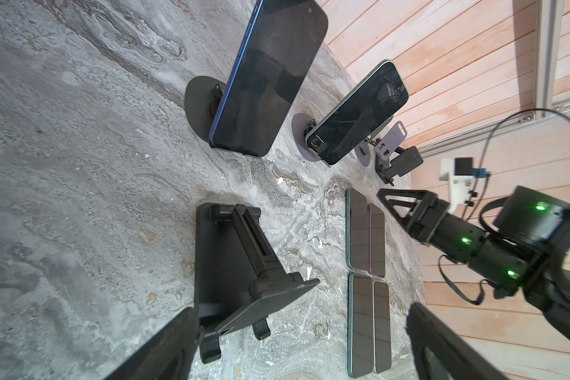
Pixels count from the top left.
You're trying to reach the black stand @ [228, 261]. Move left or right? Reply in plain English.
To reach the black stand @ [228, 261], the hand has to go left.
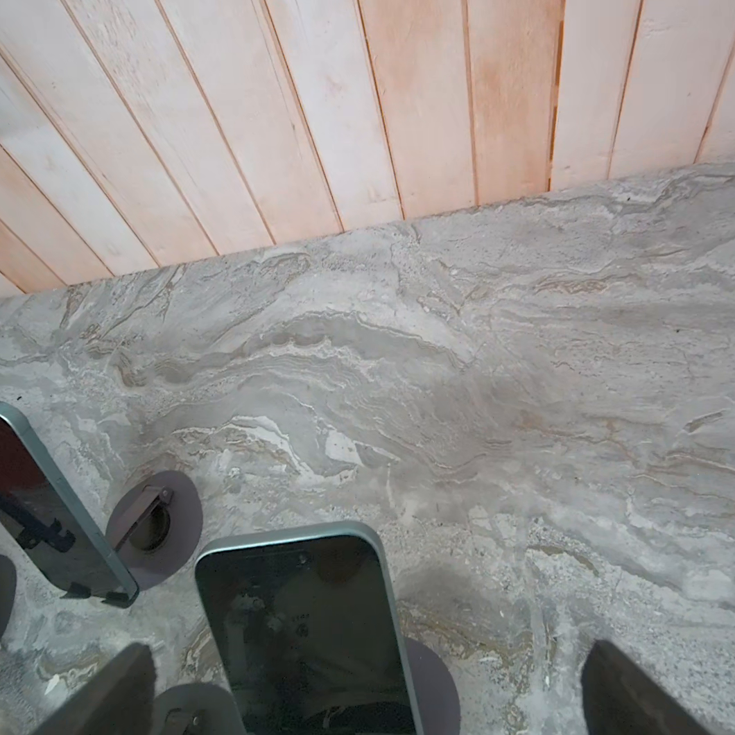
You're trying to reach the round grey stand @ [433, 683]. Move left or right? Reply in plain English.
To reach the round grey stand @ [433, 683], the hand has to go right.
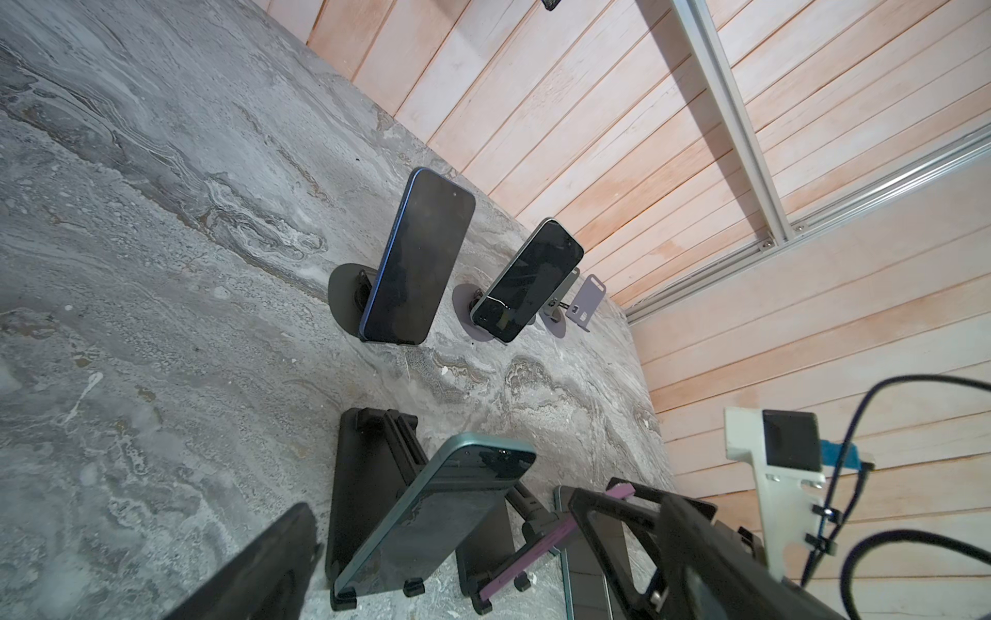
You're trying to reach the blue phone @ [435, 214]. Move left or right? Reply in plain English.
To reach the blue phone @ [435, 214], the hand has to go left.
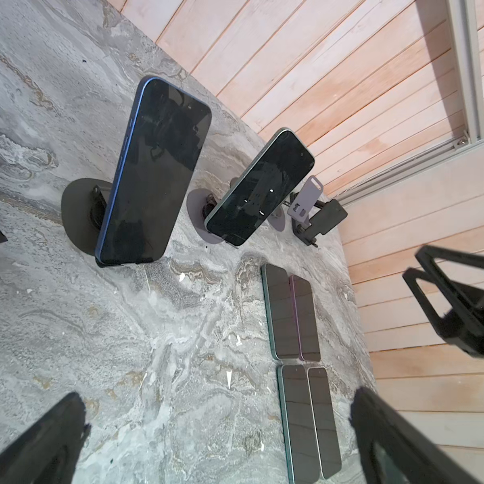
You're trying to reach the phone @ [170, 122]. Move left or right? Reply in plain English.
To reach the phone @ [170, 122], the hand has to go left.
